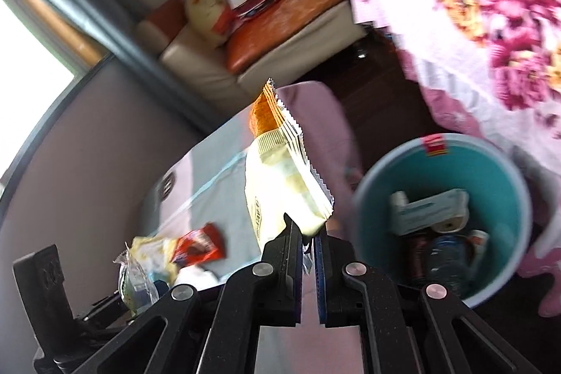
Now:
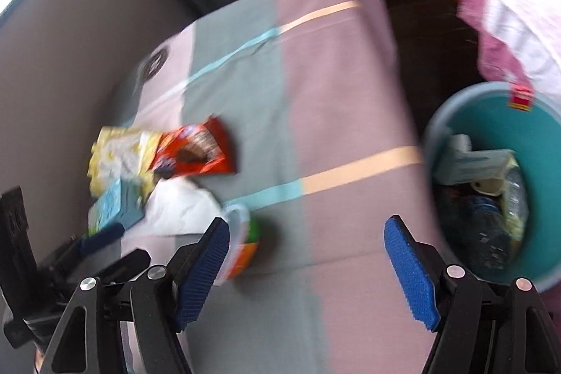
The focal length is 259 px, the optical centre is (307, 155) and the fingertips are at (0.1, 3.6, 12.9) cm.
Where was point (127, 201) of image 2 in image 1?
[159, 286]
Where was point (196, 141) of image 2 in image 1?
[198, 240]
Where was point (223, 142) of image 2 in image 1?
[216, 239]
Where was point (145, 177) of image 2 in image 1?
[170, 269]
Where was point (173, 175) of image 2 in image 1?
[186, 264]
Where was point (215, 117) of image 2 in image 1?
[210, 223]
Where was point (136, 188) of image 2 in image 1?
[165, 277]
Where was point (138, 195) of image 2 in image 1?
[167, 281]
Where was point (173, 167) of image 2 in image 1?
[186, 258]
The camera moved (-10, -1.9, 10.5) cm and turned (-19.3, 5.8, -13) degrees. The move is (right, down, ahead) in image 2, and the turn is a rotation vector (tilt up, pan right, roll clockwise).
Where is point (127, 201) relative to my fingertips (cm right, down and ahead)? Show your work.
Match in image 1: (159, 286)
Lens distortion: too large to triangulate
Estimated depth ≈ 26.0 cm
Right of the camera ≈ -22.3 cm
Down from the camera ≈ 5.7 cm
Offset = (right, down, depth) − fingertips = (-22.3, 5.7, 26.0) − (0.1, 3.6, 12.9) = (-22.4, 2.1, 13.1) cm
Between the fingers? no
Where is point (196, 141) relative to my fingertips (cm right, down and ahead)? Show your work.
Match in image 1: (198, 240)
Lens distortion: too large to triangulate
Estimated depth ≈ 24.7 cm
Right of the camera ≈ -11.4 cm
Down from the camera ≈ -1.4 cm
Offset = (right, down, depth) − fingertips = (-11.4, -1.4, 24.7) − (0.1, 3.6, 12.9) = (-11.5, -5.0, 11.8) cm
Between the fingers? no
